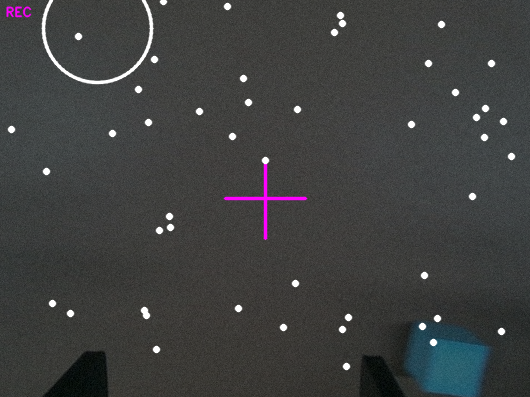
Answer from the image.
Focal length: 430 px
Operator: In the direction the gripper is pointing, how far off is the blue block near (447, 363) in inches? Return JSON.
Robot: {"estimate_in": 10.9}
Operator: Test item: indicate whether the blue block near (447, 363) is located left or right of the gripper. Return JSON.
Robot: {"estimate": "right"}
